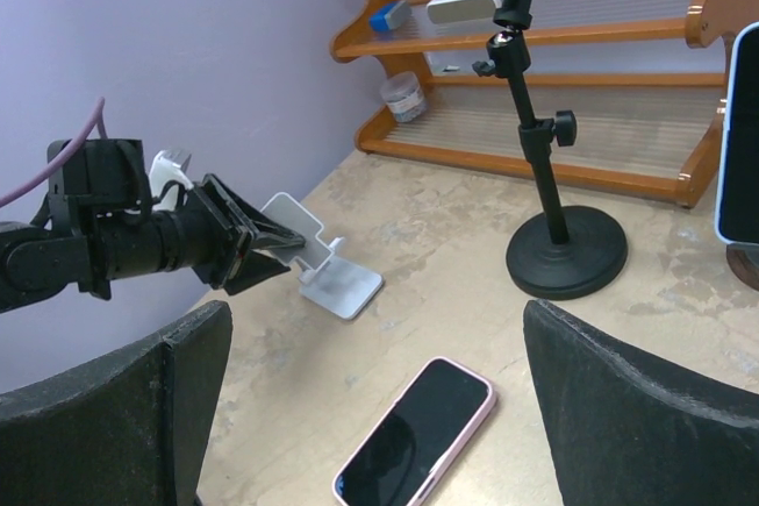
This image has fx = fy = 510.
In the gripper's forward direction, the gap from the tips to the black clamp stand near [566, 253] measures eight inches.
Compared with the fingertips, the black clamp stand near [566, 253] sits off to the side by seven inches right.
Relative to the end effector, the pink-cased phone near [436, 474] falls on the right.
